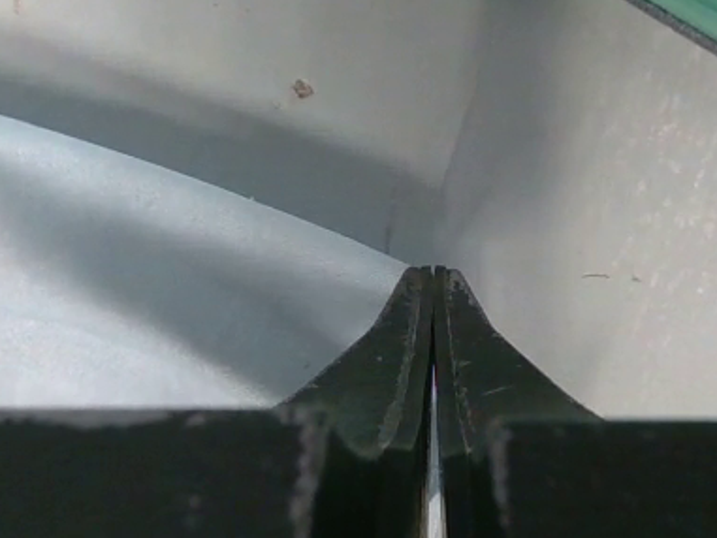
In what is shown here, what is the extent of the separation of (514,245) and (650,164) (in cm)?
3.3

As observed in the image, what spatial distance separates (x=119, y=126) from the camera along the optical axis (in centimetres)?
16.8

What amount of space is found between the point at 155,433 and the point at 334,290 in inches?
5.16

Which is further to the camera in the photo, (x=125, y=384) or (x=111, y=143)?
(x=125, y=384)

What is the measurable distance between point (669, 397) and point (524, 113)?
2.83 inches

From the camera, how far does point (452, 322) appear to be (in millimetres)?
111

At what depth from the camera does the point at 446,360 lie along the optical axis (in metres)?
0.10

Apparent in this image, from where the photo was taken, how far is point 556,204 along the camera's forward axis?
0.15m

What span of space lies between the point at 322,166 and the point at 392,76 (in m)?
0.03

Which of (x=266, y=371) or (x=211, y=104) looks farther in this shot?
(x=266, y=371)

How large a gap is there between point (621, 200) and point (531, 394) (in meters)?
0.08

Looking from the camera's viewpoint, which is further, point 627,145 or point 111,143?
point 111,143

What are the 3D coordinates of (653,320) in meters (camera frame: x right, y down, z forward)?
(0.064, 0.011, 0.155)

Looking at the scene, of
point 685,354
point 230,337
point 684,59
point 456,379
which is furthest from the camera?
point 230,337

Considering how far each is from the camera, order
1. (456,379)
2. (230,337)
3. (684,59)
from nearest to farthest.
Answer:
(456,379), (684,59), (230,337)

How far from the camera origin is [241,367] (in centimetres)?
18.2

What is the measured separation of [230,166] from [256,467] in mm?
136

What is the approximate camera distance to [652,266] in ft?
0.49

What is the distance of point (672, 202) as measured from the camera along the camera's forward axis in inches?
5.70

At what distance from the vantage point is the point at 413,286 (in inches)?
5.14

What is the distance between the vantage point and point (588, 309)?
0.16 m

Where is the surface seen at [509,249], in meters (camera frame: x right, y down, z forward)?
(0.033, -0.004, 0.157)

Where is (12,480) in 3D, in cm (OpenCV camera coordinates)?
(-1.6, 0.9, 3.6)
